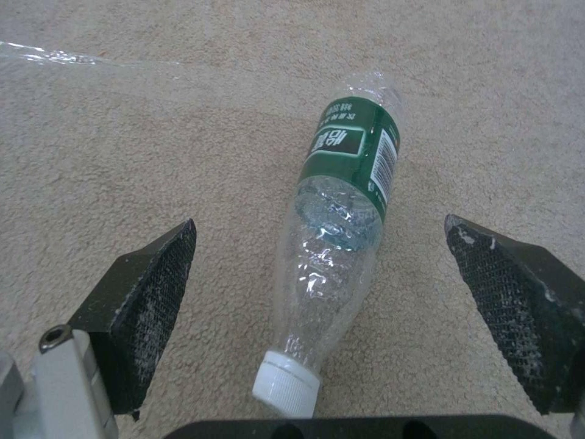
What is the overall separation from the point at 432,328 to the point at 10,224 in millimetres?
298

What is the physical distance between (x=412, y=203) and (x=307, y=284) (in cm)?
13.0

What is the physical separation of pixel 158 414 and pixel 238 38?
270mm

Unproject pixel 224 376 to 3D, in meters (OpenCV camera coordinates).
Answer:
(-0.042, 0.071, 0.178)

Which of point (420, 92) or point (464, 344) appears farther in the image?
point (420, 92)

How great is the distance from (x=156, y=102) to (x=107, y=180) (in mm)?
70

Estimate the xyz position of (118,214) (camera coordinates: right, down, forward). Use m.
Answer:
(-0.131, -0.002, 0.219)

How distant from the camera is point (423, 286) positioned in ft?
0.690

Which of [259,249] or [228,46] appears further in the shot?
[228,46]

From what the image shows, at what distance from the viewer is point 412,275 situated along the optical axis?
214 millimetres

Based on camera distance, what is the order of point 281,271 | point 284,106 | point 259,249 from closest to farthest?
point 281,271 → point 259,249 → point 284,106

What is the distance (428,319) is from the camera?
0.657ft

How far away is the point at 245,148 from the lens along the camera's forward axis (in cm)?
25.5

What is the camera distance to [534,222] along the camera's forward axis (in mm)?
241

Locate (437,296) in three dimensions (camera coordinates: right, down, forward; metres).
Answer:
(0.102, 0.041, 0.207)

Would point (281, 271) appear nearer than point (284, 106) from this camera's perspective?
Yes

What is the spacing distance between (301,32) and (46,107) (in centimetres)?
24.9

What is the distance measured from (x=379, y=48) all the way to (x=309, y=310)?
0.863 feet

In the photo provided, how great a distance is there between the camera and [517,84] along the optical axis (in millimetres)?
313

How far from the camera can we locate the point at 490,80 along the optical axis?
0.313 metres

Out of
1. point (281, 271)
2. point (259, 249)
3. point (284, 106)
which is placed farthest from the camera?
point (284, 106)

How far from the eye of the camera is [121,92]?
0.267 meters

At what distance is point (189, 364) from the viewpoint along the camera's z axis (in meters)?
0.180
